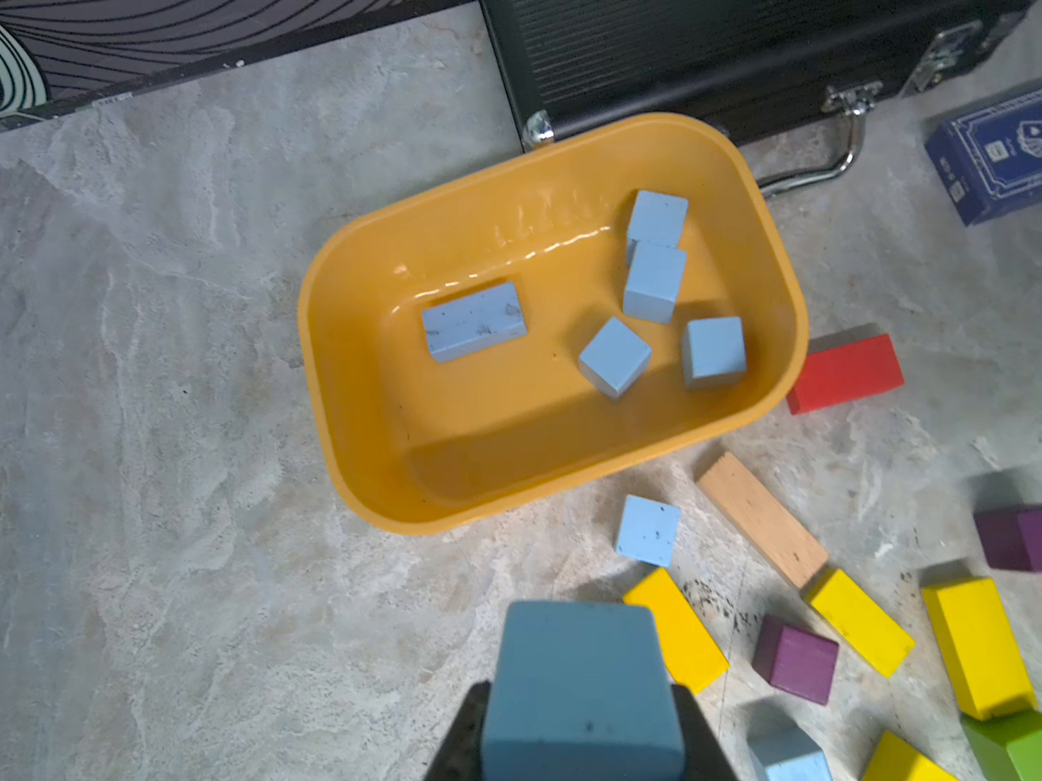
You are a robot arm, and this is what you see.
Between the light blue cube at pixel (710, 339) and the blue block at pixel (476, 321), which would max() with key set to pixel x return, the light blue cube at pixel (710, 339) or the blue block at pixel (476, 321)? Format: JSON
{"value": "the light blue cube"}
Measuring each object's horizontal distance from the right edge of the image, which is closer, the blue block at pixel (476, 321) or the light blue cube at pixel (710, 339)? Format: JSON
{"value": "the light blue cube"}
